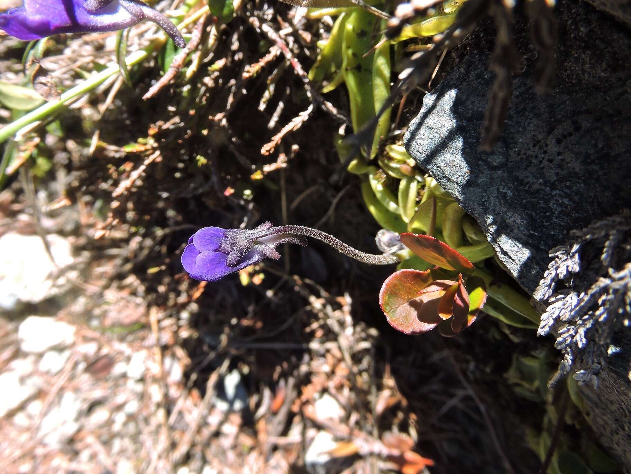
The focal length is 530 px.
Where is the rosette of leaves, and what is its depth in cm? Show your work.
Location: (432, 290)
Edge pixels: (381, 304), (480, 279)
Size in pixels = √((480 − 381)² + (304 − 279)²) = 102 px
Physical size ≈ 1.3 cm
Distance from the camera = focal length × physical size ÷ size in pixels = 530 × 1.3 ÷ 102 = 6.8 cm
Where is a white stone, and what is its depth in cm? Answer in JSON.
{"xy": [24, 270], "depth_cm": 12.3}
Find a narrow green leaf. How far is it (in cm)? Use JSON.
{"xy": [123, 55], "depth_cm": 7.4}
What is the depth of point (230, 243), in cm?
6.6
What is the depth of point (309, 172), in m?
0.10
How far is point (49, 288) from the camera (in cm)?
12.2
